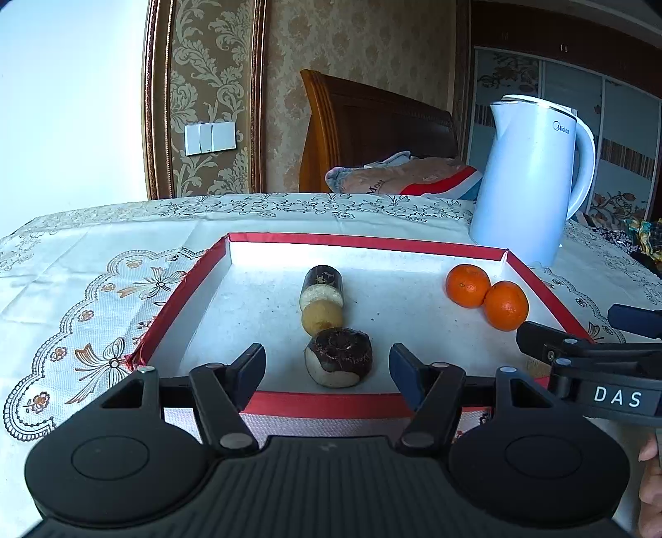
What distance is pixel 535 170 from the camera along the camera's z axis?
329mm

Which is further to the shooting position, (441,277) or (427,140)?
(427,140)

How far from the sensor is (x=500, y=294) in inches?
9.21

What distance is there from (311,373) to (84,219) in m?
0.560

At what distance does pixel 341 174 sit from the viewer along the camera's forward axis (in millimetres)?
1154

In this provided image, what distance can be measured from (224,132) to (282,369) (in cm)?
87.5

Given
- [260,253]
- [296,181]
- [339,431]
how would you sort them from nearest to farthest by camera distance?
[339,431]
[260,253]
[296,181]

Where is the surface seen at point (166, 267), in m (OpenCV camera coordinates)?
(-0.178, -0.008, 0.310)

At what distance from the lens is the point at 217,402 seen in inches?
2.93

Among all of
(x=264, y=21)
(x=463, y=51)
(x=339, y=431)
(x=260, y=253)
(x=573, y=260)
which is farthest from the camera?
(x=463, y=51)

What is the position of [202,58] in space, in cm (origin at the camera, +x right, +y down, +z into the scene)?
(-36.4, -63.1, 68.7)

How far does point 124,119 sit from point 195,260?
2.030 feet

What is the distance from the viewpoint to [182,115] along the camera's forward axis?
724 millimetres

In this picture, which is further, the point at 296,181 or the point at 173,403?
the point at 296,181

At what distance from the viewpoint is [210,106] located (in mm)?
781

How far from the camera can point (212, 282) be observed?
0.891 feet

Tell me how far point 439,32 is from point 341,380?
272.1cm

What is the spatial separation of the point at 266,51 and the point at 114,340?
1.071 metres

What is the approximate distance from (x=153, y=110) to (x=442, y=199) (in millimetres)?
762

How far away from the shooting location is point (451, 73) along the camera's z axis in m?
2.165

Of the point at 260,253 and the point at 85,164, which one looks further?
the point at 85,164

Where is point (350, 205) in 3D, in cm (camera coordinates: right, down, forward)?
(4.0, -12.5, 54.1)

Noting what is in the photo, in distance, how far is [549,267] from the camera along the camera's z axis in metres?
0.376
